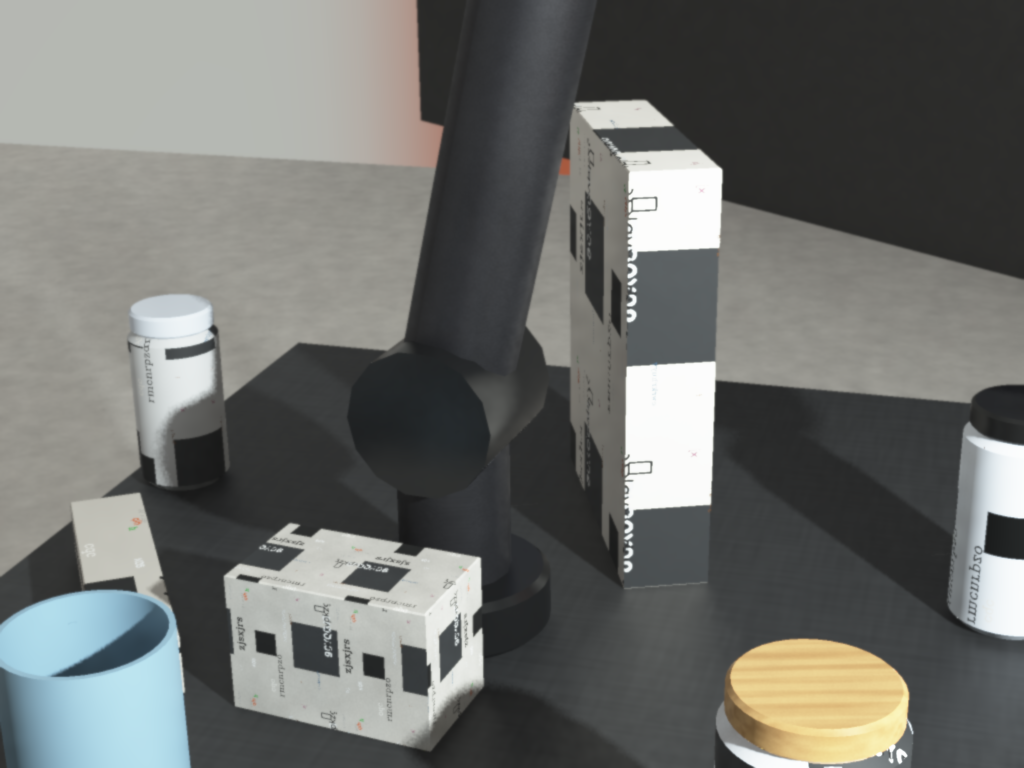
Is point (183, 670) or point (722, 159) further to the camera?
point (722, 159)

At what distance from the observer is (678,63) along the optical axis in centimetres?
499.9

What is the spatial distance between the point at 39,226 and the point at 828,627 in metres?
4.232

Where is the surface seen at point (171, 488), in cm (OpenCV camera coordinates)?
(-23.7, 7.3, 111.7)

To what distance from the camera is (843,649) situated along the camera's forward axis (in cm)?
64.1

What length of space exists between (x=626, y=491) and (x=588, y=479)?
136 millimetres

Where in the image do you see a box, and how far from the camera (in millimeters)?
[643,337], 919 millimeters

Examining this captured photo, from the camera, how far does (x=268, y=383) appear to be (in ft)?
4.320

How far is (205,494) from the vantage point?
1.114m

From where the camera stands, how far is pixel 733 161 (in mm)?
4906

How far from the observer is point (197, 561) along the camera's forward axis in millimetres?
1018

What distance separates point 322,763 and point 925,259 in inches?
149.00

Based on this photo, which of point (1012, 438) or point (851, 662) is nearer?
point (851, 662)

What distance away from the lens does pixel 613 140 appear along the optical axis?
3.156 feet

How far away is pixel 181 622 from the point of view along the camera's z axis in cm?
94.5

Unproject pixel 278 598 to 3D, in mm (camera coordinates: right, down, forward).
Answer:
(-119, 110, 820)

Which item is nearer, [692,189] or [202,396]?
[692,189]

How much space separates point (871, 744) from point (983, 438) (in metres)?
0.335
